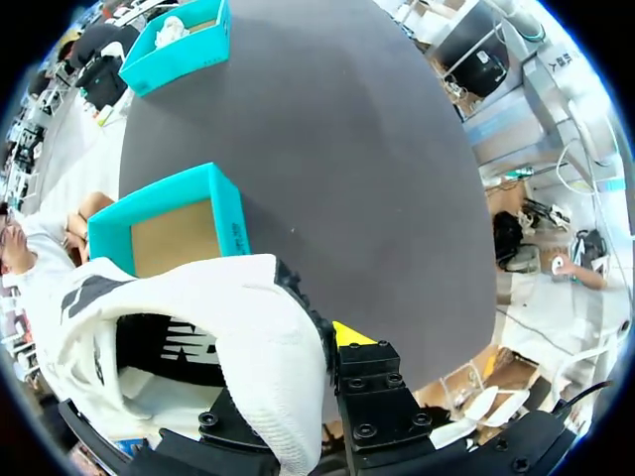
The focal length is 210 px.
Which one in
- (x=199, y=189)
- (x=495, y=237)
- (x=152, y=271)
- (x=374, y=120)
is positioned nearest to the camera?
(x=199, y=189)

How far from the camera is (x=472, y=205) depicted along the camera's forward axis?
0.447 metres

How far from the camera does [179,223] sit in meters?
0.360

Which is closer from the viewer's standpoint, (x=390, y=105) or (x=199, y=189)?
(x=199, y=189)

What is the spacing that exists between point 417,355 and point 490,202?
65.35 inches

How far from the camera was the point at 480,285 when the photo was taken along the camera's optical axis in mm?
449

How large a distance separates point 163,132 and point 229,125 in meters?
0.186

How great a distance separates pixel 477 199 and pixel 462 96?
1911mm

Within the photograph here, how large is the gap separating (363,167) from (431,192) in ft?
0.578

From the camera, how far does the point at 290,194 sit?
39.3 cm

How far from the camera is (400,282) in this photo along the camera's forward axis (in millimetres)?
418

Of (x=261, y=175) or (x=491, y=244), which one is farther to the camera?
(x=491, y=244)

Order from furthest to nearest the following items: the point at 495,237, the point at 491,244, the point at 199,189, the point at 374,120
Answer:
the point at 495,237
the point at 491,244
the point at 374,120
the point at 199,189

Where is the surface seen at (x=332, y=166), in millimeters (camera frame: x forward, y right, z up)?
(403, 34, 155)

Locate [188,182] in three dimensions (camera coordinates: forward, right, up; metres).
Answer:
(0.263, -0.191, 0.090)

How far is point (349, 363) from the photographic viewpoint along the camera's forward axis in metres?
0.072

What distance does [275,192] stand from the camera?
0.389 m

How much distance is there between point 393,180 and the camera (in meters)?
0.418

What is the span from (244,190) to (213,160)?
4.02 inches

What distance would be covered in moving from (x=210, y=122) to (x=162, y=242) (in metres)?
0.284

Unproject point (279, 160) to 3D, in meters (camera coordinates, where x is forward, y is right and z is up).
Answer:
(0.390, -0.073, 0.165)

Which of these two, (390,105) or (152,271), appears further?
(390,105)

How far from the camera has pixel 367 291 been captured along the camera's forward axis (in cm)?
40.9
